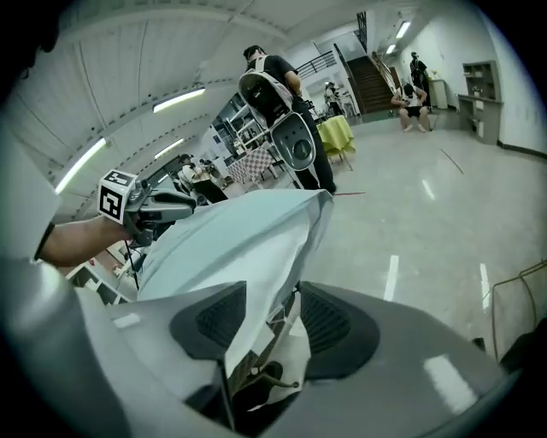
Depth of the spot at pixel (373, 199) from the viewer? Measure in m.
1.034 m
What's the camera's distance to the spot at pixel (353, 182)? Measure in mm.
1363 mm
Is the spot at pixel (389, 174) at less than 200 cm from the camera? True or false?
true
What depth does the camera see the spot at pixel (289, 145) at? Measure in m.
1.024 m
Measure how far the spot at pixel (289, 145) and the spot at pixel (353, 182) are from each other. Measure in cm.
90.9 cm
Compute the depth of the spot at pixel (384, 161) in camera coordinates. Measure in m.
1.326 m
